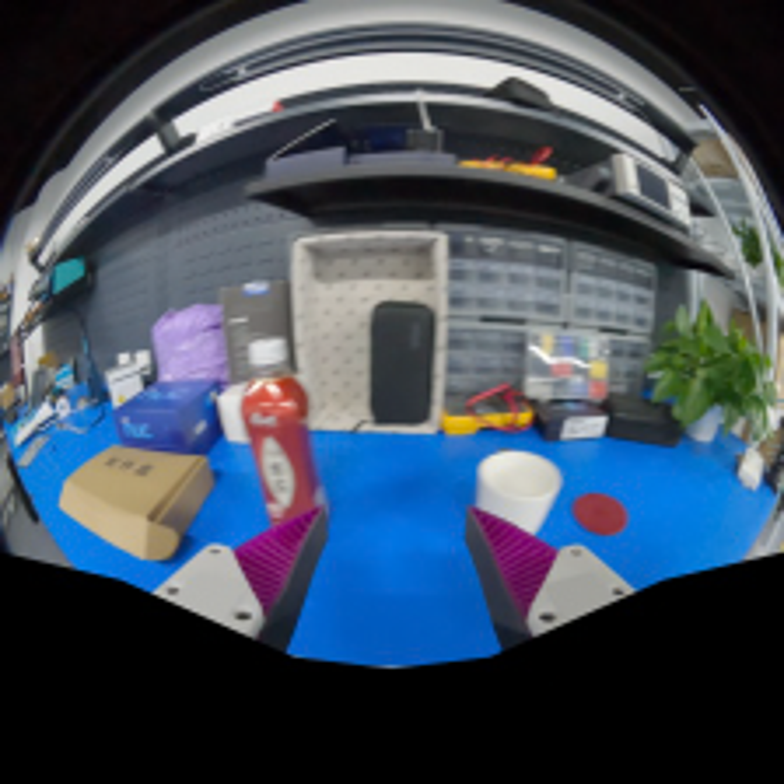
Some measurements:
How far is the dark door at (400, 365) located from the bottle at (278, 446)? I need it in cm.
30.2 cm
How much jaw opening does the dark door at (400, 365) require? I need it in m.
0.100 m
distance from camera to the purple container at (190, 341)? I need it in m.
0.549 m
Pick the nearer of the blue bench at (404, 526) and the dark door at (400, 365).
the blue bench
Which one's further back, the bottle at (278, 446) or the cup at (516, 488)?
the cup
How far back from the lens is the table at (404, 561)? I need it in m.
0.283 m
